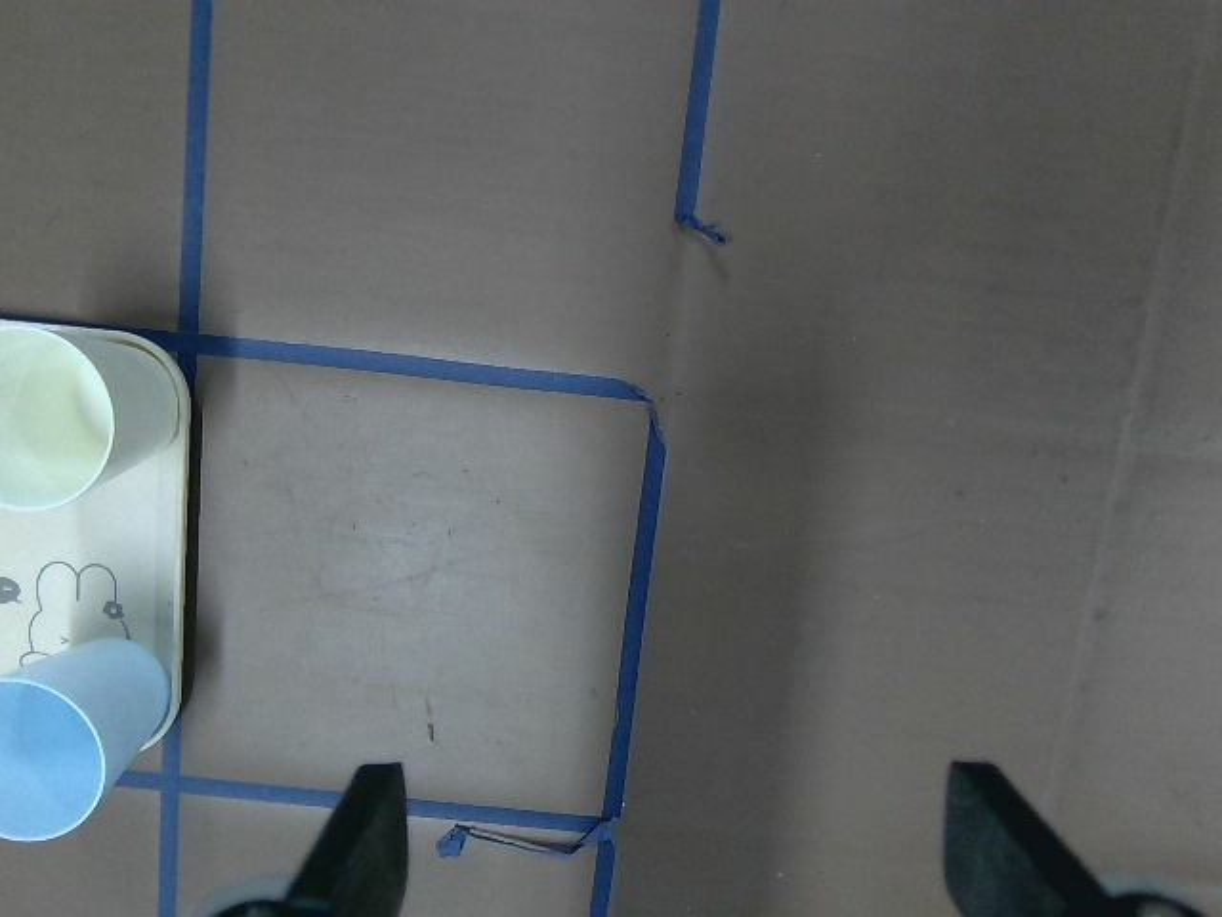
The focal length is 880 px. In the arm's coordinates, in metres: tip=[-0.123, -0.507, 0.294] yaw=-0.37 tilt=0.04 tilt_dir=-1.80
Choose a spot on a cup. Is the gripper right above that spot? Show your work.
Cup: at (83, 707)
Where the gripper would land: (636, 489)
Offset right in the image ≈ -0.254 m
Offset up in the image ≈ -0.086 m
Image right, in the arm's axes = (cos(yaw), sin(yaw)) = (cos(-0.37), sin(-0.37)) = (0.932, -0.362)
Image up, in the arm's axes = (-sin(yaw), cos(yaw)) = (0.362, 0.932)
Move = offset right · image right + offset up · image up = -0.254 · (0.932, -0.362) + (-0.086) · (0.362, 0.932) = (-0.268, 0.012) m
New position = tip + move = (-0.123, -0.507) + (-0.268, 0.012) = (-0.391, -0.495) m
Distance to move = √((-0.268)² + 0.012²) = 0.268 m
Lined up (within 0.02 m)? 0.268 ≥ 0.02, so no
